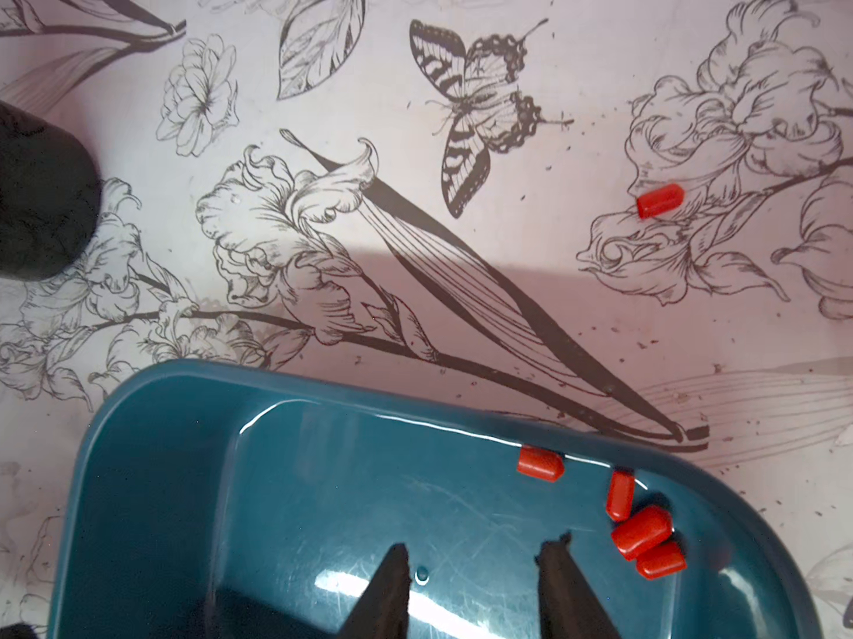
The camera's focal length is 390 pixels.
Input: What left-right and up-down translation of the end effector aligns it with the dark vase, leaving depth alone?
Output: Left by 23.7 centimeters / up by 6.7 centimeters.
Input: Depth of the dark vase from the viewer?
Output: About 20.0 centimeters.
